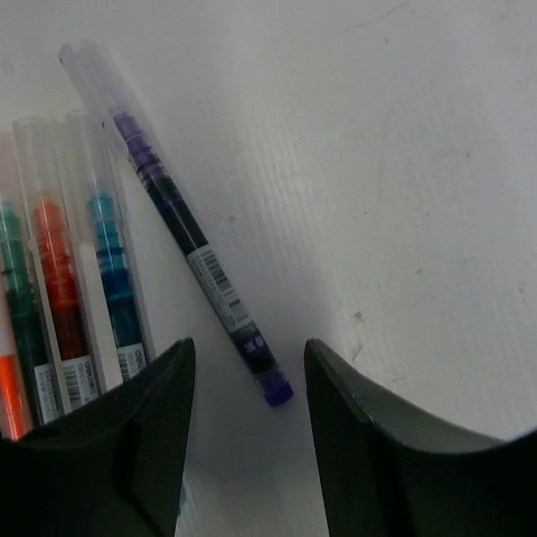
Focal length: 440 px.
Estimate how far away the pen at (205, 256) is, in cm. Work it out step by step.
Actual span: about 14.8 cm
Endpoints: (75, 43), (291, 396)
Span in the image = sqrt((291 - 75)^2 + (396 - 43)^2) = 414 px
Distance = focal length * actual span / span in the image = 440 * 14.8 / 414 = 15.7 cm
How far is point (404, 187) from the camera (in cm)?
15.4
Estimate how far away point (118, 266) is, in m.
0.15
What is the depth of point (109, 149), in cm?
15.6
